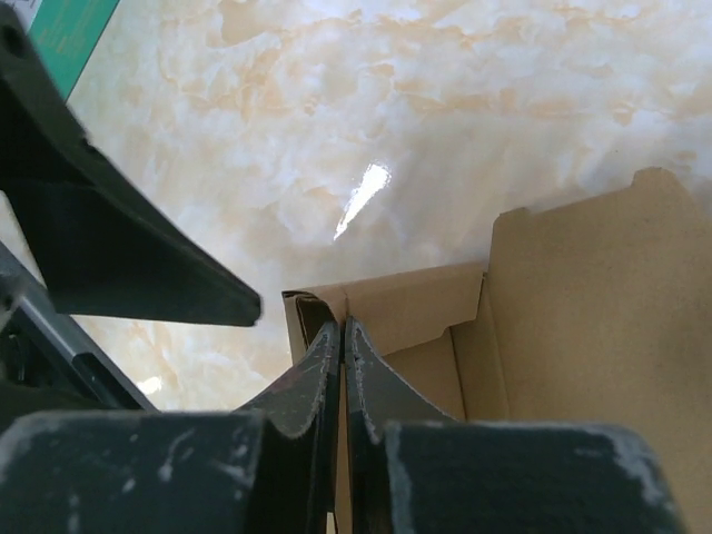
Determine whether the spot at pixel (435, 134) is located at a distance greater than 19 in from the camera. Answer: No
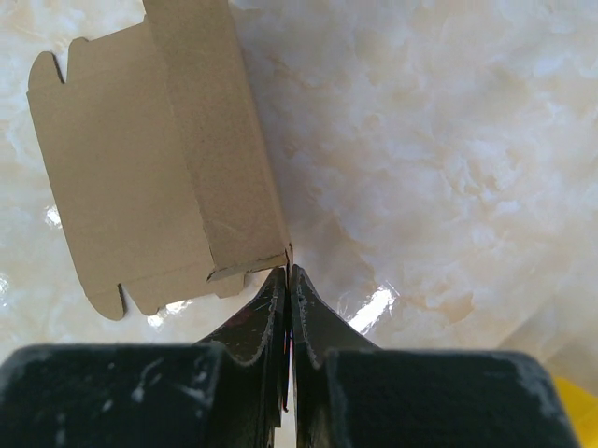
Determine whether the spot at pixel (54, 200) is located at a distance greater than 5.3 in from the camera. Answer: Yes
